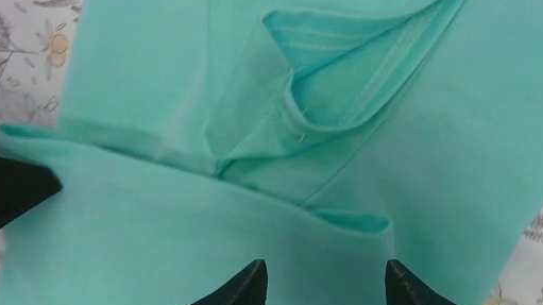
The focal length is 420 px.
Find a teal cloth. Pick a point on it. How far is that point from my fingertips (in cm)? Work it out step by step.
Where the fingertips would meet: at (324, 268), depth ≈ 14.9 cm
Teal cloth: at (405, 101), depth ≈ 18.1 cm
Ahead = object depth - fingertip depth = 18.1 - 14.9 = 3.2 cm
Right of the fingertips ≈ 3.5 cm
Down from the fingertips ≈ -6.8 cm
Straight-line distance = √(ahead² + right² + down²) = √(3.2² + 3.5² + (-6.8)²) = 8.3 cm
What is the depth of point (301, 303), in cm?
18.9
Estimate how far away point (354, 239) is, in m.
0.179
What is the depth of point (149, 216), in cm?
19.9
